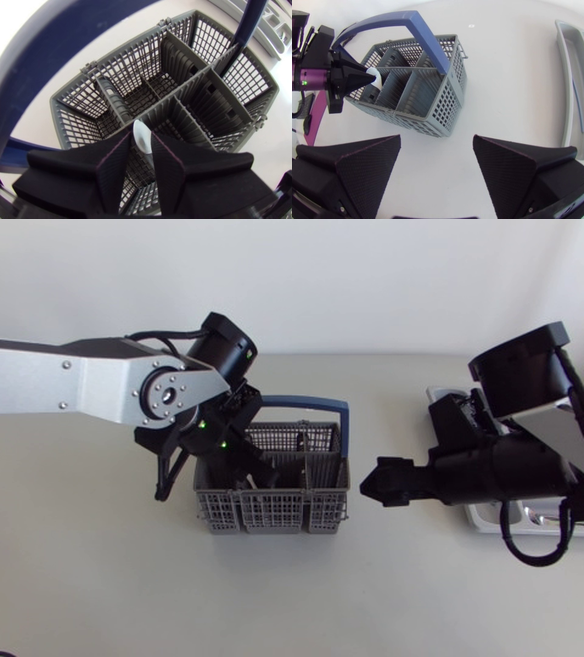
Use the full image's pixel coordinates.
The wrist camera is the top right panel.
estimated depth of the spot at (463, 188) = 21.7 centimeters.
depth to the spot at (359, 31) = 13.2 centimeters.
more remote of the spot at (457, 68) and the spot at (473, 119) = The spot at (473, 119).
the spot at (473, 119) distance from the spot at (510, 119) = 7.1 centimeters.
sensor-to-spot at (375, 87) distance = 25.7 centimeters.
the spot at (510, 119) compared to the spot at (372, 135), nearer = The spot at (510, 119).
